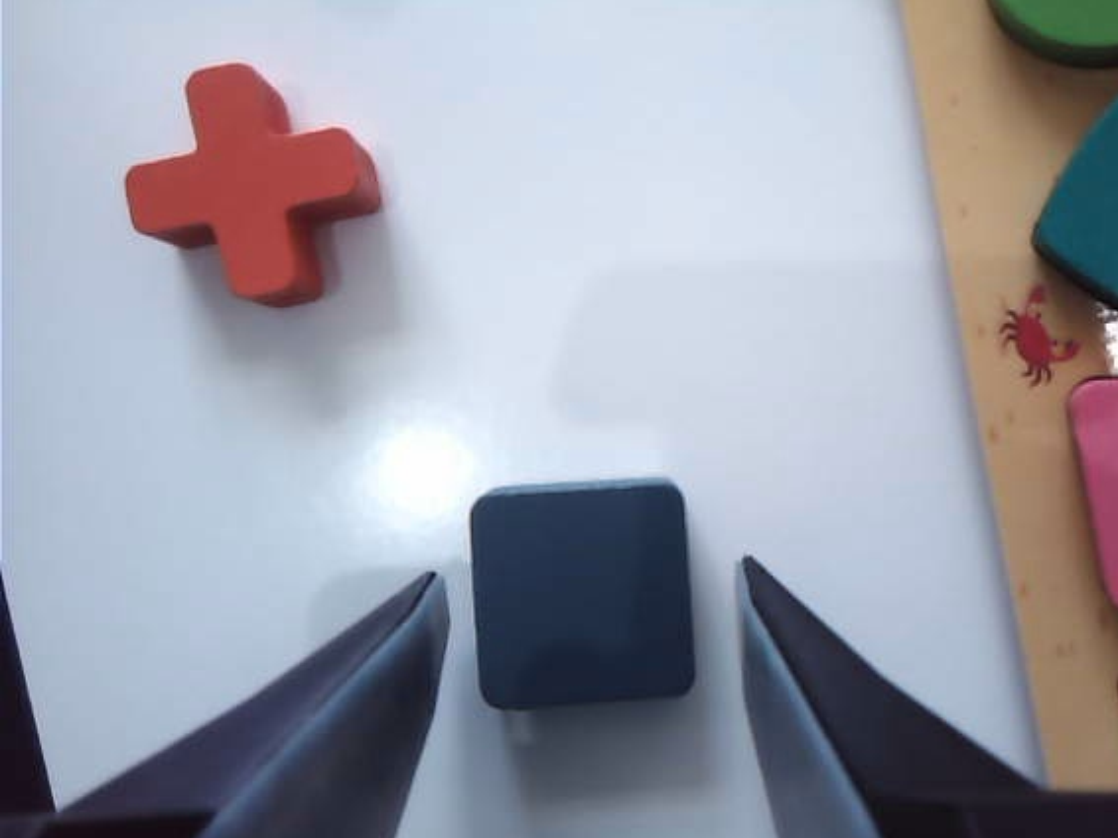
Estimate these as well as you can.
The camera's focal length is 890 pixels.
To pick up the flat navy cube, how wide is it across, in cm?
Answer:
3.5 cm.
